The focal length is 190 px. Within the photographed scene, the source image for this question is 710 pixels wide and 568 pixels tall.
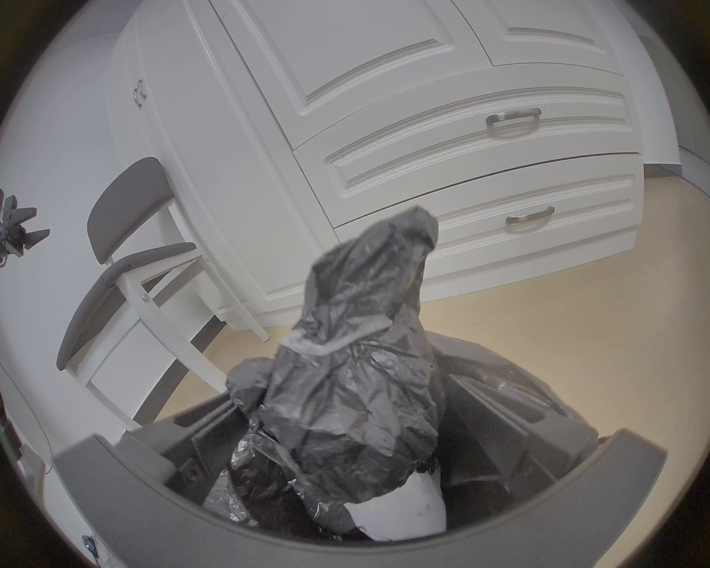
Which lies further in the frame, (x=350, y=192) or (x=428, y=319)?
(x=428, y=319)

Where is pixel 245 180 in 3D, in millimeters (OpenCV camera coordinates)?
(-259, -246, 382)

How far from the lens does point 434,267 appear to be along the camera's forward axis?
1.333 feet

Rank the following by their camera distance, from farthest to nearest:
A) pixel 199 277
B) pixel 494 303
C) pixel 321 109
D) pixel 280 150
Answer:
pixel 199 277 → pixel 494 303 → pixel 280 150 → pixel 321 109

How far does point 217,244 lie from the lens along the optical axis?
0.530 metres

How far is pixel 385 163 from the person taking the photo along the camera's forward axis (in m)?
0.307

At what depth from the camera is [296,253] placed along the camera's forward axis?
47.6cm

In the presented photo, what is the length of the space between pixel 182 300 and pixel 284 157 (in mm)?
1004

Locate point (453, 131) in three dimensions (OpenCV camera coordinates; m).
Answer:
(0.165, -0.253, 0.244)

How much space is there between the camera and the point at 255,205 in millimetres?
418

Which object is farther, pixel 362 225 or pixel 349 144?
pixel 362 225

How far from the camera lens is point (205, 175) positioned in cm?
38.9

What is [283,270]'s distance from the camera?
52.4cm

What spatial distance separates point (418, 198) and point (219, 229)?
1.793ft

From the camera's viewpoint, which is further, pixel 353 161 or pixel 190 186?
pixel 190 186

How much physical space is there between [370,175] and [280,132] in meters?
0.204

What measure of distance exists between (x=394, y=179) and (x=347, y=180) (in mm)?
89

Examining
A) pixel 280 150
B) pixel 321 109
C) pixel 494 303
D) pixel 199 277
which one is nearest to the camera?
pixel 321 109

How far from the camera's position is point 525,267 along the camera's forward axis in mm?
348

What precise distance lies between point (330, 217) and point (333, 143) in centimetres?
14.8

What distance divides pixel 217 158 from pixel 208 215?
182 millimetres

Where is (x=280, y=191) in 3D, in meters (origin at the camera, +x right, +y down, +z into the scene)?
(-0.163, -0.205, 0.384)

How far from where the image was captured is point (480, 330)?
0.343 meters
